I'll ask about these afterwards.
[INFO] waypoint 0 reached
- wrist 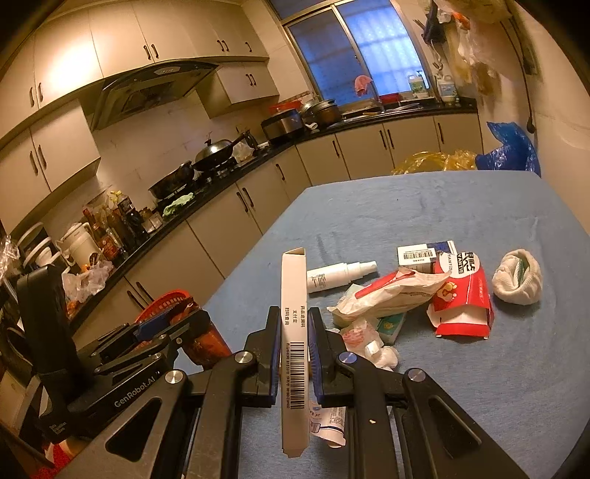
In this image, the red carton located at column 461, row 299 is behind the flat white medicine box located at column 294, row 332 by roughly 6.5 centimetres.
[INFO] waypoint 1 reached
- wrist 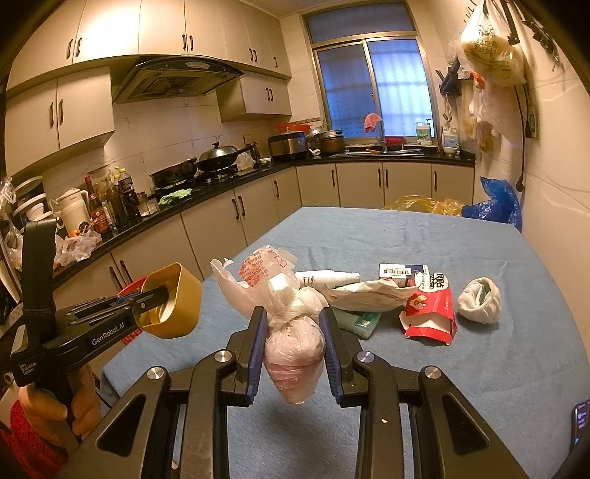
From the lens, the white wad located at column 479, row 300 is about 20.8 centimetres away.
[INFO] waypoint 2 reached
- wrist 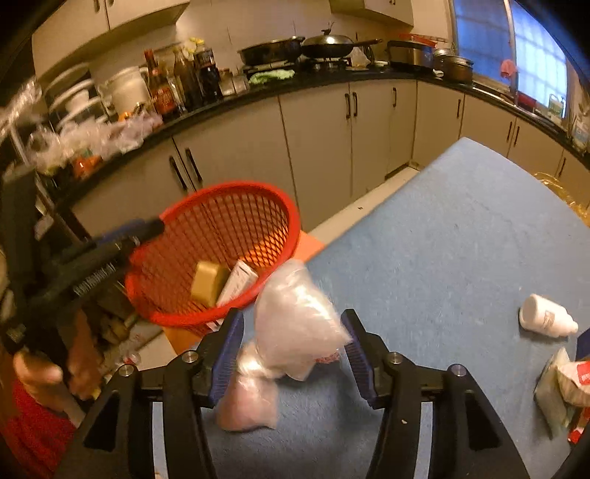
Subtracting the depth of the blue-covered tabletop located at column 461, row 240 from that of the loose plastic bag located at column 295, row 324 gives -7.6 centimetres.
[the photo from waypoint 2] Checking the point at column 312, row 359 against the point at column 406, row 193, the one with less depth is the point at column 312, row 359.
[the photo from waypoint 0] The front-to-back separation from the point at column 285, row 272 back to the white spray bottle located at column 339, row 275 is 16.3 centimetres.
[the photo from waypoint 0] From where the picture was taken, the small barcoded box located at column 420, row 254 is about 23.7 centimetres away.
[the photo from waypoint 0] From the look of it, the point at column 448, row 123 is 101.7 centimetres from the camera.
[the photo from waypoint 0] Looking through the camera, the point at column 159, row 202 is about 117.3 centimetres away.
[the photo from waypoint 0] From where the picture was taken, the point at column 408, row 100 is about 140.7 centimetres away.
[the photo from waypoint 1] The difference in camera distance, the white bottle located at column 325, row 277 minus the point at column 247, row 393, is 27.2 centimetres.
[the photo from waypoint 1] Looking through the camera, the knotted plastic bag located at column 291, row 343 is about 9.6 centimetres away.
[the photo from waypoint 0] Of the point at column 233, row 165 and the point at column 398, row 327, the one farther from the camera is the point at column 233, row 165.
